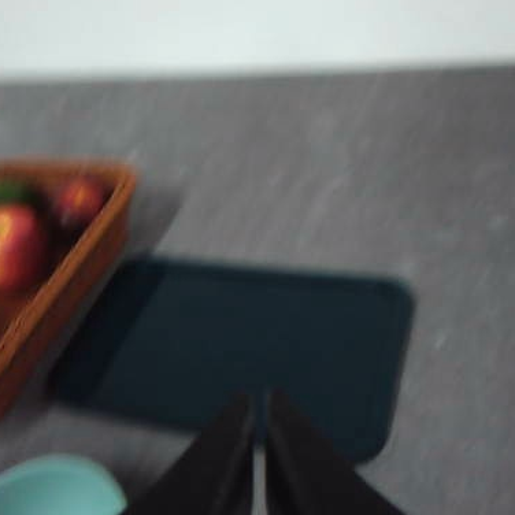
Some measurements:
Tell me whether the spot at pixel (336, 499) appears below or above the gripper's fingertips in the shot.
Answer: below
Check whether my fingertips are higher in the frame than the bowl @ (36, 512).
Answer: yes
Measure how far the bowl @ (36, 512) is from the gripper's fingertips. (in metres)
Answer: 0.323
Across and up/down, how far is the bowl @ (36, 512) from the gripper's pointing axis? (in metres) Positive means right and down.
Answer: [-0.137, 0.214]
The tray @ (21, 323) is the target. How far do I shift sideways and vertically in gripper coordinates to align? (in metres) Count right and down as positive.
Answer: [-0.176, 0.140]
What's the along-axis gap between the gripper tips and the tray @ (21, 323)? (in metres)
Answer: 0.311
